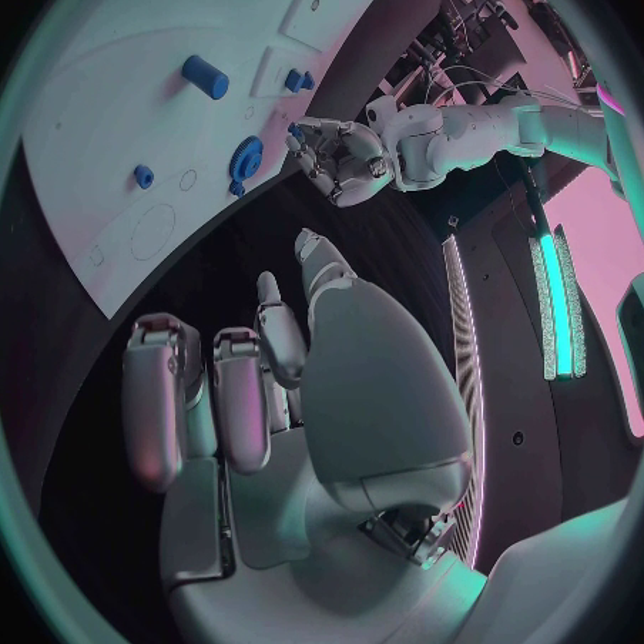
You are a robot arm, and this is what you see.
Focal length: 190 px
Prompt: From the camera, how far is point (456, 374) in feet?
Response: 5.8 ft

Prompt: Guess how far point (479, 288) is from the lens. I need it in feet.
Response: 6.5 ft

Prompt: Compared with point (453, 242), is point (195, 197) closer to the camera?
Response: Yep

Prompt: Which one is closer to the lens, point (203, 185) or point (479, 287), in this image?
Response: Point (203, 185)

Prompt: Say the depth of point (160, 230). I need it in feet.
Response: 0.6 ft

